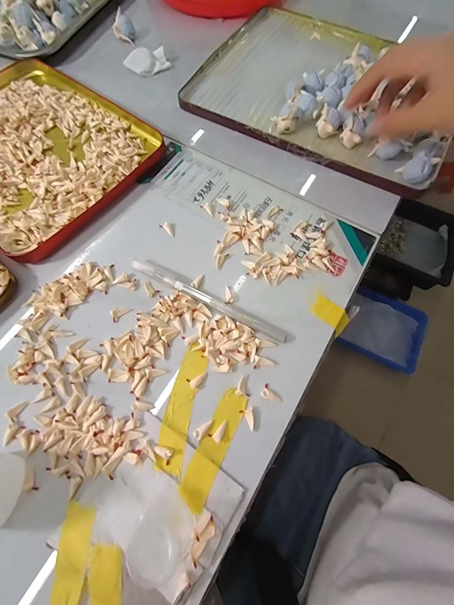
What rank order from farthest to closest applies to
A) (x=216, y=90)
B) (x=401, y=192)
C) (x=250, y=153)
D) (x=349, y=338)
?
1. (x=349, y=338)
2. (x=216, y=90)
3. (x=250, y=153)
4. (x=401, y=192)

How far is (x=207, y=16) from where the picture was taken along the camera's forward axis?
0.40m

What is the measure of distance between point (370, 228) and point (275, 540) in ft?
1.10

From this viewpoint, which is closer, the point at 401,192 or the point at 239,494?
the point at 239,494

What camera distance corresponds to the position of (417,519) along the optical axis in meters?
0.24

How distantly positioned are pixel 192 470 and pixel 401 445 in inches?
40.36

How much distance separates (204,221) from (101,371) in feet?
0.55

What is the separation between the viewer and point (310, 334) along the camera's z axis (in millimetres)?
229

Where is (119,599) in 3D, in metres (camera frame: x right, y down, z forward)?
(-0.065, 0.180, 0.163)

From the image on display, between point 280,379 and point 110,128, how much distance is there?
329mm

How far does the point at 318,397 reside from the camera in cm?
95.1

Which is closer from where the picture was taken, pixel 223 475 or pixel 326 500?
pixel 223 475

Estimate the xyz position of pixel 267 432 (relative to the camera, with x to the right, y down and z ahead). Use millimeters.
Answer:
(30, 97, 202)

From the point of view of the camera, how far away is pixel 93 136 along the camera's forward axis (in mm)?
309

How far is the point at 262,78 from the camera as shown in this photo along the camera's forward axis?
1.118 feet

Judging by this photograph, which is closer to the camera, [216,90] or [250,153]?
[250,153]

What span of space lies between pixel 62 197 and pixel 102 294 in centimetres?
11.4

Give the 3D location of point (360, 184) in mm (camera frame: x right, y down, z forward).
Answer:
(141, -125, 286)

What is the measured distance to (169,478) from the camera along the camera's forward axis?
0.18 meters

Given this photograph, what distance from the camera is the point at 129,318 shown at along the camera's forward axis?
0.23m

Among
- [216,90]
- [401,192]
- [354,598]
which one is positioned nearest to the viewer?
[354,598]

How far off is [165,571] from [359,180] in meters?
0.36

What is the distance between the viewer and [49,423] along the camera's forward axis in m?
0.20
